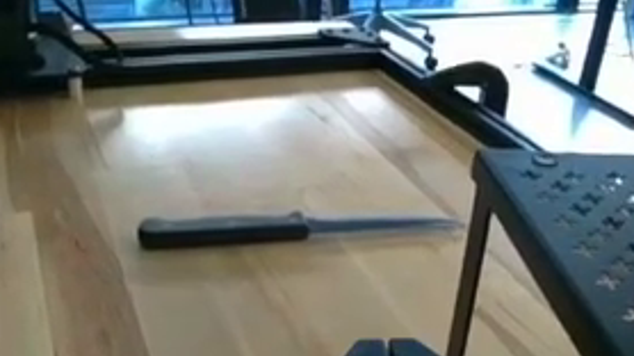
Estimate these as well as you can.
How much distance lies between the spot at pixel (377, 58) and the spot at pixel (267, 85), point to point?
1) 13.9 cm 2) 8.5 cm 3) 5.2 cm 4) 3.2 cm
1) 13.9 cm
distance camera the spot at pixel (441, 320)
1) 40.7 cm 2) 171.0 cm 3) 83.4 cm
1) 40.7 cm
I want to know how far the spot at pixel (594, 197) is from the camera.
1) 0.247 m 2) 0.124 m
1) 0.247 m
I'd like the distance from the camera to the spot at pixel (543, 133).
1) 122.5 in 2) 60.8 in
1) 122.5 in
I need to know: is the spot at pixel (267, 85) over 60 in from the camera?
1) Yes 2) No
2) No
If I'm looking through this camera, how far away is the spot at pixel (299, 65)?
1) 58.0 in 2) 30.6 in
2) 30.6 in
